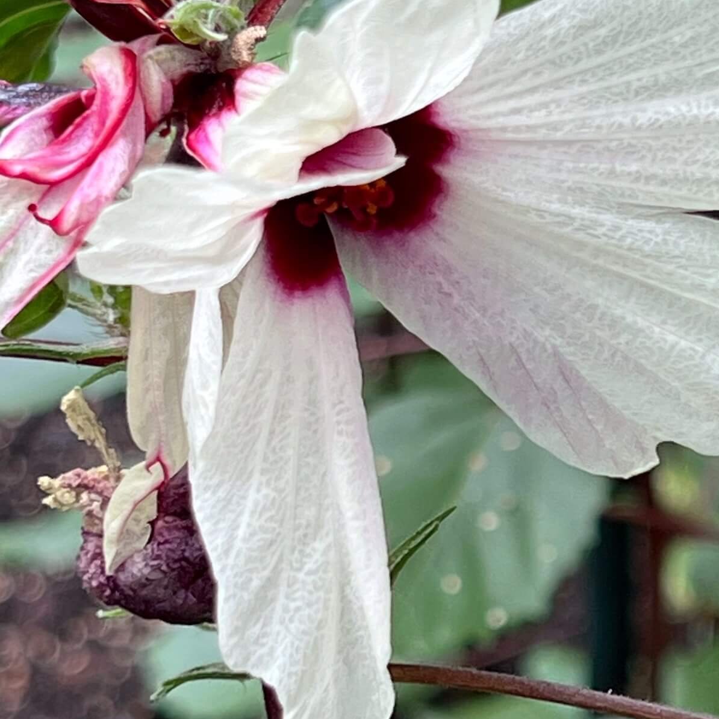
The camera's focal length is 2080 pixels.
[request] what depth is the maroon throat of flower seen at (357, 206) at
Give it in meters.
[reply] It's about 0.215 m away.
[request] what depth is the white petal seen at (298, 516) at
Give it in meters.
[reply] It's about 0.199 m away.
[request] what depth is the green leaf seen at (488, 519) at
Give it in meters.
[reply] It's about 0.405 m away.
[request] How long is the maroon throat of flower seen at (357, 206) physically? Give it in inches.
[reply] I'd say 0.9 in.
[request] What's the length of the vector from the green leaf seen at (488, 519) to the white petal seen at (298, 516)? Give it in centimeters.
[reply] roughly 20.7 cm
